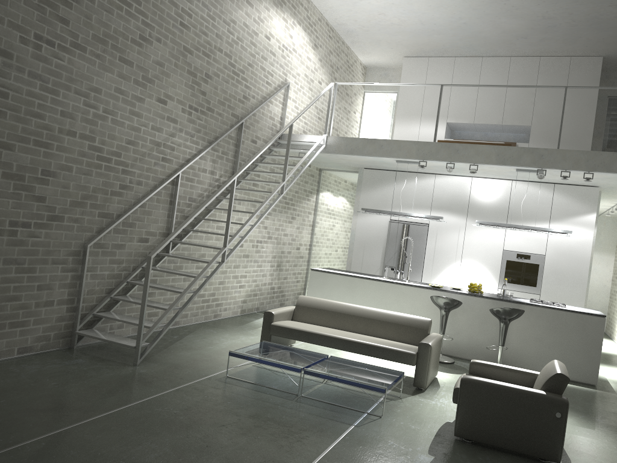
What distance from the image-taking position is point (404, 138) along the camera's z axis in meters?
12.6

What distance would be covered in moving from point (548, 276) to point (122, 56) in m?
7.61

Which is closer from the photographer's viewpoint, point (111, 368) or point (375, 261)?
point (111, 368)

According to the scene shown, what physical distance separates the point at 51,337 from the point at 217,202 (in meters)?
3.23

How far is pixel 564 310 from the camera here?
295 inches

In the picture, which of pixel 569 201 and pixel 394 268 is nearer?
pixel 569 201

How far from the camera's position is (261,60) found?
29.0 feet

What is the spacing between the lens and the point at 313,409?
15.8ft

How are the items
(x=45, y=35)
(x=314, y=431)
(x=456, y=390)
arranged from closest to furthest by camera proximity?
1. (x=314, y=431)
2. (x=456, y=390)
3. (x=45, y=35)

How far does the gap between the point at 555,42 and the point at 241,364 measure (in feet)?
29.9

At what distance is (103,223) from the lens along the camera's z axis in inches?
237

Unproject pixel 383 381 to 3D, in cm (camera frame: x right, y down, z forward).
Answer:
(72, 143, 510)

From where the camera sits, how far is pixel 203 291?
8054 mm

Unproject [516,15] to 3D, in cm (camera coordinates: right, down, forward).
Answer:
(380, -395, 979)

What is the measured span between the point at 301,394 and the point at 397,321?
6.53ft

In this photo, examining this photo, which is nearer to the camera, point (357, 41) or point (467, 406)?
point (467, 406)

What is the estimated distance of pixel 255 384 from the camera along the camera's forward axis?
5319 mm

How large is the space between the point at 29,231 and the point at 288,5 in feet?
20.8

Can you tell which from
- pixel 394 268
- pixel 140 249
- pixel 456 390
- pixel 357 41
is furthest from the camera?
pixel 357 41

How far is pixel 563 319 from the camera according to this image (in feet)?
24.6

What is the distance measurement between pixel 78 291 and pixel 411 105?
912 cm

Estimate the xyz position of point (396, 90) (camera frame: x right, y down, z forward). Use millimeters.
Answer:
(2221, -3580, 13540)

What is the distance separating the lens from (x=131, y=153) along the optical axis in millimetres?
6289
